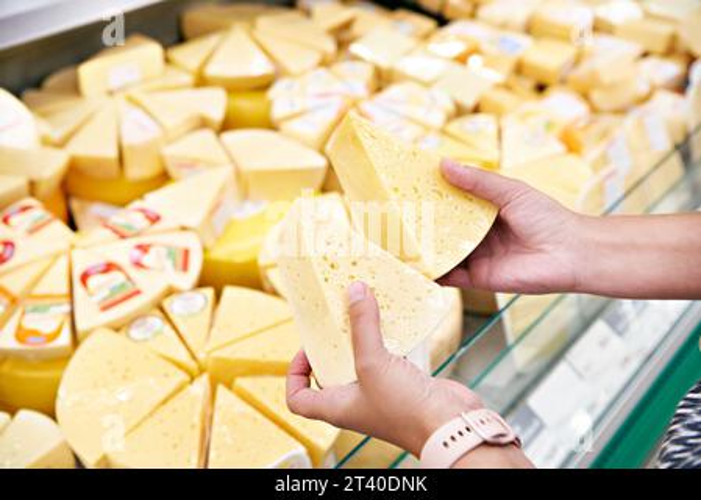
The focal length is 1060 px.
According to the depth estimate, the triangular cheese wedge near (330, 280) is thirty-two inches from the camera.
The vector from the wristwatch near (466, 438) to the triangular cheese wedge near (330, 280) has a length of eight inches.
